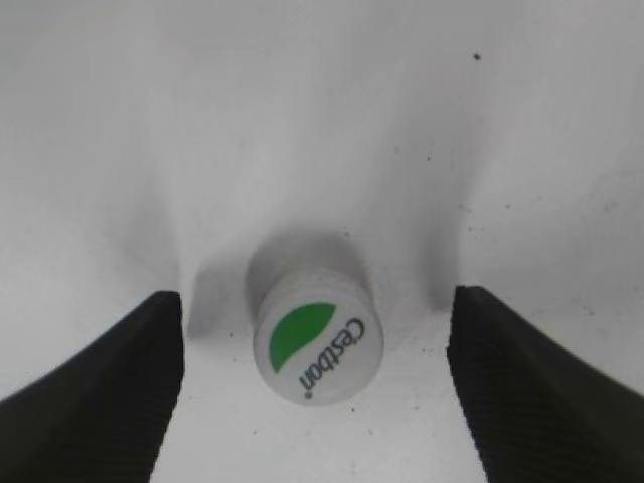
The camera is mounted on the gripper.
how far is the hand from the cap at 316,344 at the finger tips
0.009 m

